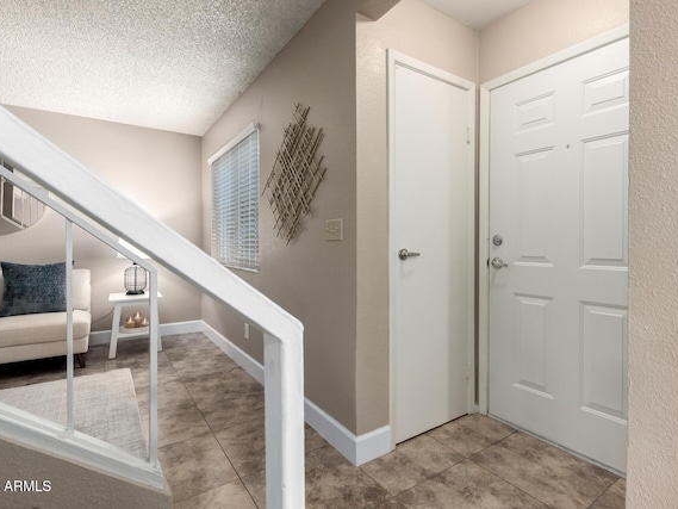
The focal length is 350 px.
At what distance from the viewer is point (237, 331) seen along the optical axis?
310 centimetres

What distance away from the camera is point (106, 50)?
7.72 feet

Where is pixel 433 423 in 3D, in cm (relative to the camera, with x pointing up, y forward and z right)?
(-93, 192, 52)

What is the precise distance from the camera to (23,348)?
106 inches

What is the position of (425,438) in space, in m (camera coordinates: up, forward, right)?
(-0.97, 1.84, 0.46)

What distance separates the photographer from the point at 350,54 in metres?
1.66

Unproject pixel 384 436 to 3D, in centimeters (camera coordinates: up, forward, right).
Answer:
(-89, 172, 22)

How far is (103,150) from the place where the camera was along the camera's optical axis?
3.72 m

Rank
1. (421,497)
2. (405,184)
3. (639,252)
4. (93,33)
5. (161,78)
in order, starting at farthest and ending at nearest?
1. (161,78)
2. (93,33)
3. (405,184)
4. (421,497)
5. (639,252)

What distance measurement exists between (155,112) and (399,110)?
9.07 feet

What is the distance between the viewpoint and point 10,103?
3.26 metres

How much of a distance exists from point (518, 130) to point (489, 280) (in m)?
0.84

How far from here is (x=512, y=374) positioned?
1933 mm

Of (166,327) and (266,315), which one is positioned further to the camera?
(166,327)

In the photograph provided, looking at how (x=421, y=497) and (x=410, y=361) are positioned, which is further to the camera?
(x=410, y=361)

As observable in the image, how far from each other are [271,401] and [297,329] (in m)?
0.12

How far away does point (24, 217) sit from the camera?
135 inches

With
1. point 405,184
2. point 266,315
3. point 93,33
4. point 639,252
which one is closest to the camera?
point 266,315

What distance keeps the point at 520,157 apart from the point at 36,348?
3602 mm

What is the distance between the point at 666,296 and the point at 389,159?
124 cm

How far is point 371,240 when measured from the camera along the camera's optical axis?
169cm

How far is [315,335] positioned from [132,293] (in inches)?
98.1

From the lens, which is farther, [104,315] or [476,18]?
[104,315]
